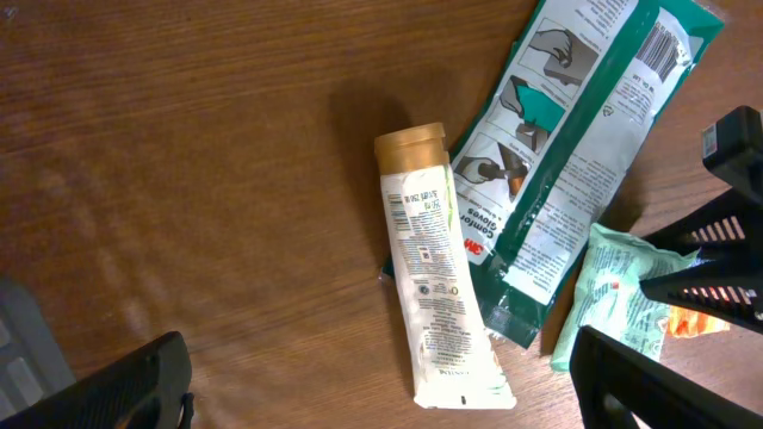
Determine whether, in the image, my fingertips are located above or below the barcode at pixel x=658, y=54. In the image, the fingertips are below the barcode at pixel x=658, y=54.
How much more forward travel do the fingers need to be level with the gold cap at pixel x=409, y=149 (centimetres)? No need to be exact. Roughly 16 cm ahead of the tips.
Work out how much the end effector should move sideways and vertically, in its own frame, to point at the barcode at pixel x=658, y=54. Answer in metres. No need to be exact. Move 0.21 m right and 0.05 m up.
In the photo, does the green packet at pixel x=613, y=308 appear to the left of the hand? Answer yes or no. no
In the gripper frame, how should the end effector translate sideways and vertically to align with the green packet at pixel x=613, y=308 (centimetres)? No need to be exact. Go 18 cm right and 12 cm down.
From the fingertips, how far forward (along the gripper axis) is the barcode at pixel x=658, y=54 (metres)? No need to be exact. 0.25 m ahead.
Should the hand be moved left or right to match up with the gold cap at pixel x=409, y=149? For the gold cap at pixel x=409, y=149, it's right.
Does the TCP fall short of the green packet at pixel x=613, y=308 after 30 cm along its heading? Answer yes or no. no
